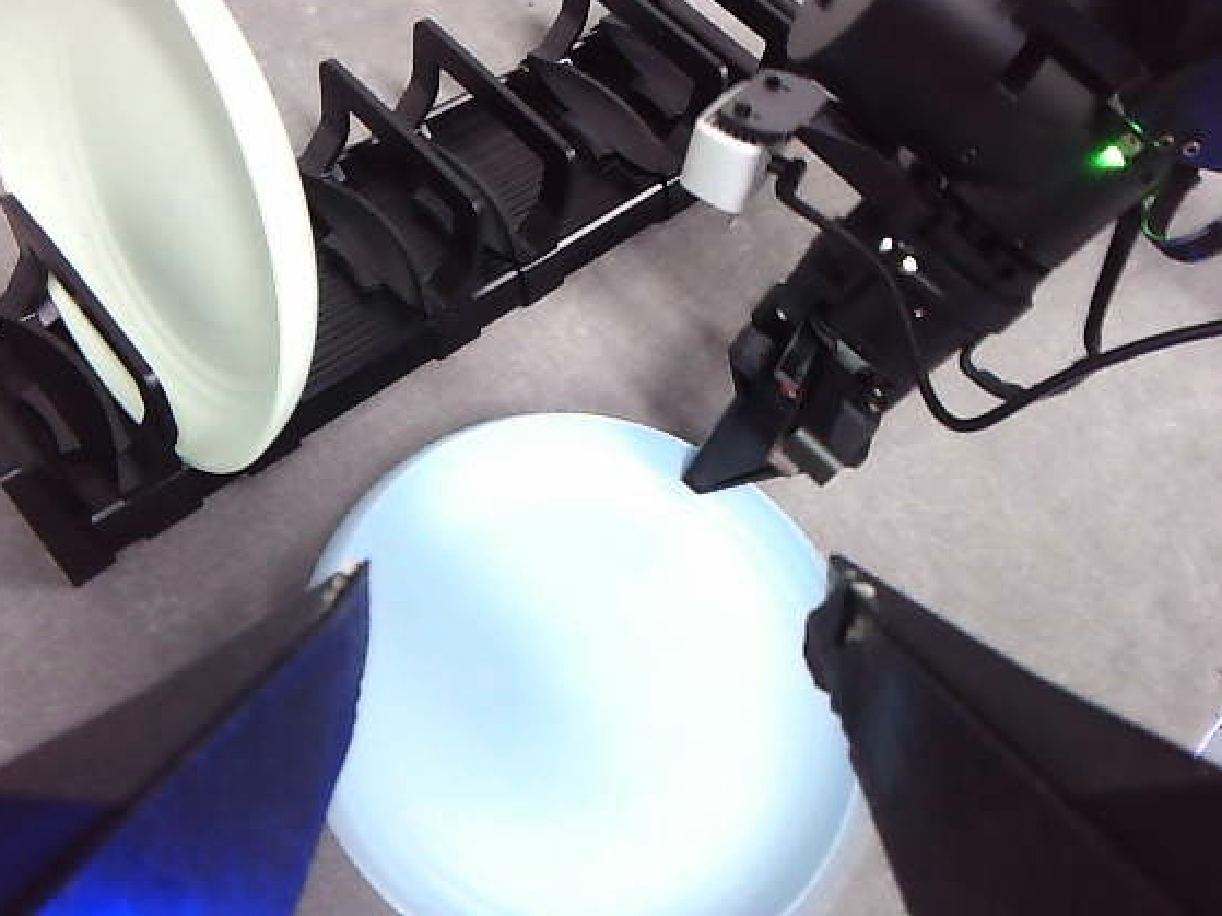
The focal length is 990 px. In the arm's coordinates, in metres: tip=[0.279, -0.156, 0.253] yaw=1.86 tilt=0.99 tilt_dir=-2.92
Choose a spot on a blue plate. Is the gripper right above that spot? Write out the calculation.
Blue plate: pixel (593, 665)
Spot straight below the gripper: (526, 900)
Gap right in the image: about 0.022 m
Gap up in the image: about 0.077 m
Image right, in the arm's axes = (cos(yaw), sin(yaw)) = (cos(1.86), sin(1.86)) = (-0.285, 0.958)
Image up, in the arm's axes = (-sin(yaw), cos(yaw)) = (-0.958, -0.285)
Move = gap right * image right + gap up * image up = 0.022 * (-0.285, 0.958) + 0.077 * (-0.958, -0.285) = (-0.080, -0.001) m
New position = tip + move = (0.279, -0.156) + (-0.080, -0.001) = (0.199, -0.157) m
Length of the move = sqrt((-0.080)^2 + (-0.001)^2) = 0.080 m
Lined up (within 0.02 m)? 0.080 >= 0.02, so no
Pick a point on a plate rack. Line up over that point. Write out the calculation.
Plate rack: pixel (475, 195)
Spot straight below the gripper: (526, 900)
Gap right in the image: about -0.032 m
Gap up in the image: about 0.238 m
Image right, in the arm's axes = (cos(yaw), sin(yaw)) = (cos(1.86), sin(1.86)) = (-0.285, 0.958)
Image up, in the arm's axes = (-sin(yaw), cos(yaw)) = (-0.958, -0.285)
Move = gap right * image right + gap up * image up = -0.032 * (-0.285, 0.958) + 0.238 * (-0.958, -0.285) = (-0.219, -0.098) m
New position = tip + move = (0.279, -0.156) + (-0.219, -0.098) = (0.060, -0.254) m
Length of the move = sqrt((-0.219)^2 + (-0.098)^2) = 0.240 m
Already lined up (within 0.02 m)? 0.240 >= 0.02, so no
